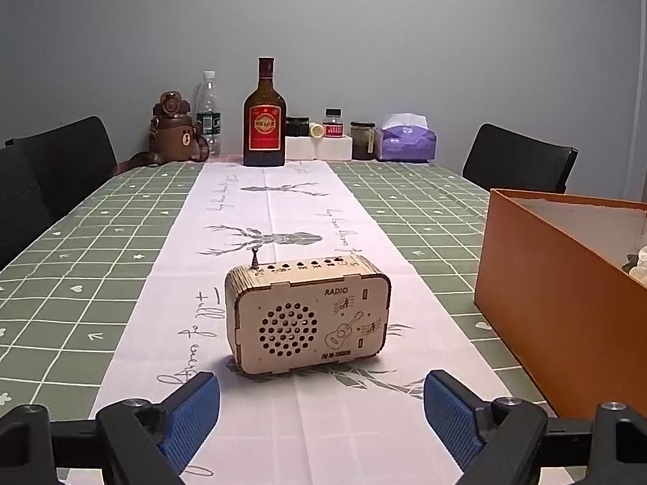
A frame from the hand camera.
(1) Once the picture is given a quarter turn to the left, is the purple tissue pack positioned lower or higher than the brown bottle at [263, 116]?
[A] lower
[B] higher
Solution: B
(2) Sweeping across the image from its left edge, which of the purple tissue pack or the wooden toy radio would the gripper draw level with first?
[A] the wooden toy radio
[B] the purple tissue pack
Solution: A
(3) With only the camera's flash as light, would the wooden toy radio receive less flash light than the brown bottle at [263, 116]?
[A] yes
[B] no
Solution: B
